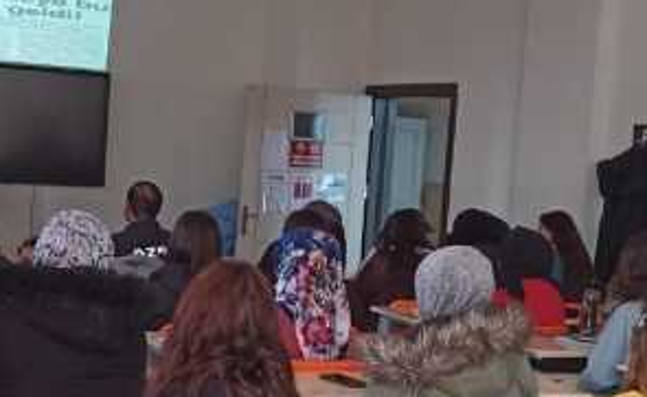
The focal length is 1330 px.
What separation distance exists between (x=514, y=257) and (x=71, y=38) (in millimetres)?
4418

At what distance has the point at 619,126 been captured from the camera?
7905 millimetres

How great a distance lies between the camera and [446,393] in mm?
3692

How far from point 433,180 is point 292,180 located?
124 centimetres

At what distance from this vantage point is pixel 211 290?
2.78m

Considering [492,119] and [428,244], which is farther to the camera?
[492,119]

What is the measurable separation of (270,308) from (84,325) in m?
0.80

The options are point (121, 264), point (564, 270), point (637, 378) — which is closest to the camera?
point (637, 378)

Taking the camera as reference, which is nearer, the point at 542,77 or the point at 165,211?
the point at 542,77

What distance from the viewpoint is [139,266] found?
18.9 feet

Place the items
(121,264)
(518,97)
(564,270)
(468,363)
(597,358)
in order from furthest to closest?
1. (518,97)
2. (564,270)
3. (121,264)
4. (597,358)
5. (468,363)

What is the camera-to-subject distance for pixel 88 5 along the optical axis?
31.8 feet

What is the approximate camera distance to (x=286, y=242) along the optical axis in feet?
17.2

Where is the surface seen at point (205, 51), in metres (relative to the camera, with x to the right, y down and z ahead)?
(-0.90, -1.12, 10.23)

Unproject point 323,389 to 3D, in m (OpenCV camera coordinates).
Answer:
(0.00, 0.61, 4.24)

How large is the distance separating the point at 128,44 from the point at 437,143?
2.48 m

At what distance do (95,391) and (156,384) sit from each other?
2.45ft

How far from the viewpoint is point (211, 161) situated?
10270mm

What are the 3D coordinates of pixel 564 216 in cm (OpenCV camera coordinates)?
(130, 9, 716)

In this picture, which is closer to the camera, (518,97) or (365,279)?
(365,279)

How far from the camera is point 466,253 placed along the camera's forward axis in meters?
3.72

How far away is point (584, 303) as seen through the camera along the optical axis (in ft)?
20.2

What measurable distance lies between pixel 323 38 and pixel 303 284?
5.34 m
